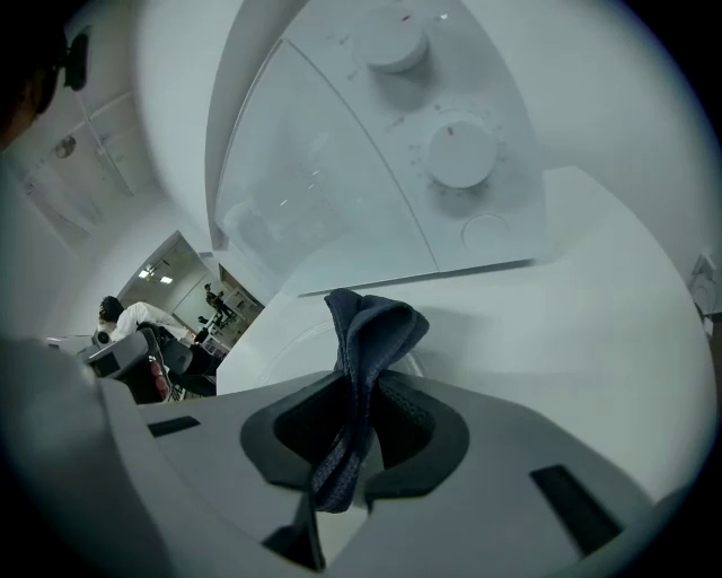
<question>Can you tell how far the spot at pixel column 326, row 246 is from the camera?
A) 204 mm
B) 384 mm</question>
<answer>A</answer>
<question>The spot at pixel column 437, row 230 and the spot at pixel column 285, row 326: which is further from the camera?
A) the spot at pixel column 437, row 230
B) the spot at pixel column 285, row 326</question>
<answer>B</answer>
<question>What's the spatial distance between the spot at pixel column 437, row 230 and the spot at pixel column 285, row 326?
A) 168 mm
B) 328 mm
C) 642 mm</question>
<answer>B</answer>
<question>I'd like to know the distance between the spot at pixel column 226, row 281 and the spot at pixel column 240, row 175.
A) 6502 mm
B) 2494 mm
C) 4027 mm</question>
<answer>A</answer>
